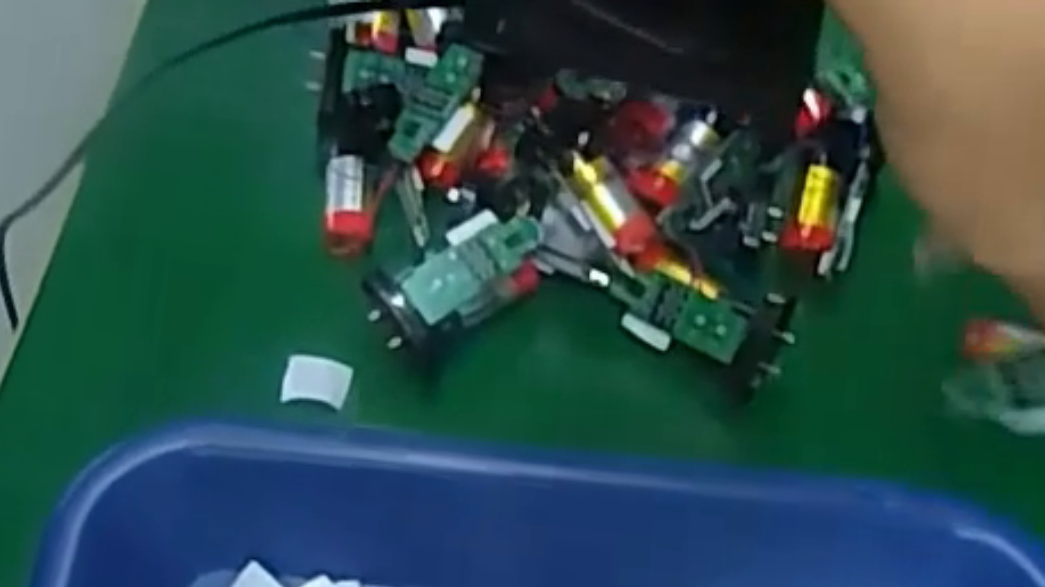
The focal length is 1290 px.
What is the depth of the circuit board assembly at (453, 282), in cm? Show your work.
Endpoints: (369, 315), (540, 241)
Physical size: about 5.4 cm
Apparent size = sqrt((540 - 369)^2 + (315 - 241)^2) = 186 px
Distance from the camera = focal length * physical size / apparent size = 1290 * 5.4 / 186 = 37.5 cm
